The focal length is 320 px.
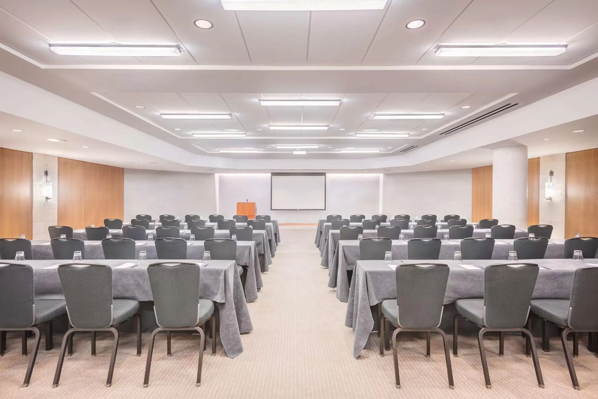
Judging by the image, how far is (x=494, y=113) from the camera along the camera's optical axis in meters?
6.78

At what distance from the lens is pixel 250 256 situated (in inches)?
199

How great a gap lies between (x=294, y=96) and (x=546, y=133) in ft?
16.2

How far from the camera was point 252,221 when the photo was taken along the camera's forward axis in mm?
8336

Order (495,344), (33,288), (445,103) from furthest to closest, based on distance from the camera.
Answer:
(445,103) → (495,344) → (33,288)

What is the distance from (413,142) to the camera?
10.6 meters

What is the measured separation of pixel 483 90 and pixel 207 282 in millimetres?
4938

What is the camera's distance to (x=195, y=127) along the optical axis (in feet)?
27.7

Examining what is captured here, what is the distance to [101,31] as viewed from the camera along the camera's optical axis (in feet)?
11.6

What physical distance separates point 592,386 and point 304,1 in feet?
13.8

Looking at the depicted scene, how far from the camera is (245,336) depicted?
11.9 feet

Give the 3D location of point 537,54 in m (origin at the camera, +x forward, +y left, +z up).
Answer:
(3.95, -2.98, 1.81)

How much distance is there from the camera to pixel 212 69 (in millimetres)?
4332

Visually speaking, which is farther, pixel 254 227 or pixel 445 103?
pixel 254 227

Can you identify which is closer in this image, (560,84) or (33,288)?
(33,288)

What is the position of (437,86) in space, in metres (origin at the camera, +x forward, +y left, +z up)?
(4.84, -2.11, 1.73)

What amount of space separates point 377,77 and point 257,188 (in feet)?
42.5

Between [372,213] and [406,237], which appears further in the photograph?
[372,213]

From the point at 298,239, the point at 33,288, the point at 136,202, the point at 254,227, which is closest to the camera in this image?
the point at 33,288

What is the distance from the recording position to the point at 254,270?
5.04 m

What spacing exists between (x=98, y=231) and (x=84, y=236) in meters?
1.24

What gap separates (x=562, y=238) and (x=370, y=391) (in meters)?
9.72

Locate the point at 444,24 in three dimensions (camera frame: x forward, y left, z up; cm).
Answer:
(335, -154, 186)
